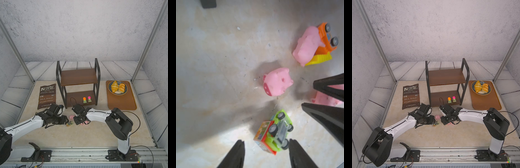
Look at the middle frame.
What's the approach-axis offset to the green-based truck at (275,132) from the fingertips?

1.1 cm.

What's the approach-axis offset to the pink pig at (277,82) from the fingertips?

4.4 cm.

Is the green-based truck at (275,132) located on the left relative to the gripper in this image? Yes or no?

No.

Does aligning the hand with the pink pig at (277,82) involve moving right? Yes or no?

Yes.

